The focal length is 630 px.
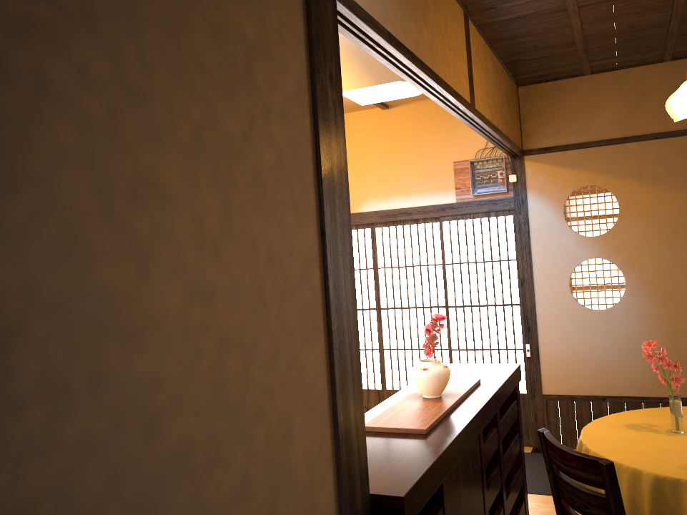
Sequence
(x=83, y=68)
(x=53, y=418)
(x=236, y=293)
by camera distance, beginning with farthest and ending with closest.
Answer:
1. (x=236, y=293)
2. (x=83, y=68)
3. (x=53, y=418)

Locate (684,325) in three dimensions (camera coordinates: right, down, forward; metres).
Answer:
(2.62, 0.52, 4.88)

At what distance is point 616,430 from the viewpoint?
3.29 metres

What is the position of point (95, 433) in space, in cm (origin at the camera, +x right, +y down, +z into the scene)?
(-38, 27, 97)

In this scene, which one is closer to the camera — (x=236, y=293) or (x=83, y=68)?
(x=83, y=68)

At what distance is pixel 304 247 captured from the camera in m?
1.63

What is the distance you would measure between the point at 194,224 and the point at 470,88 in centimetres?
272

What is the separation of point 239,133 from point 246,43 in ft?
0.73

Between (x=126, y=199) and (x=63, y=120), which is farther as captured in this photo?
(x=126, y=199)

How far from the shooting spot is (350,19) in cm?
205

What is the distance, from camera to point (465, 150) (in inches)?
218

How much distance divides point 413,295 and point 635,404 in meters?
3.25

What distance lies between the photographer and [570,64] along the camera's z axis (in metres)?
4.81

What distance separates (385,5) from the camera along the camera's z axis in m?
2.32

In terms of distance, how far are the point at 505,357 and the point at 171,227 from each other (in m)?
6.50

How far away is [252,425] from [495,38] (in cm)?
350

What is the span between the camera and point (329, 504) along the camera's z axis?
65.5 inches

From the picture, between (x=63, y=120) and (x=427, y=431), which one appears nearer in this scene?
(x=63, y=120)

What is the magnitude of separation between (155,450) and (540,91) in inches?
194

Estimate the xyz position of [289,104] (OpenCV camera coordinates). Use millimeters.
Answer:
(-138, -388, 1600)

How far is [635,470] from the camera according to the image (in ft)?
8.95

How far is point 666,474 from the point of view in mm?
2628

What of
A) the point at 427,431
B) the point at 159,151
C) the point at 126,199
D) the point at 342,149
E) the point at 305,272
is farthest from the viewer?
the point at 427,431
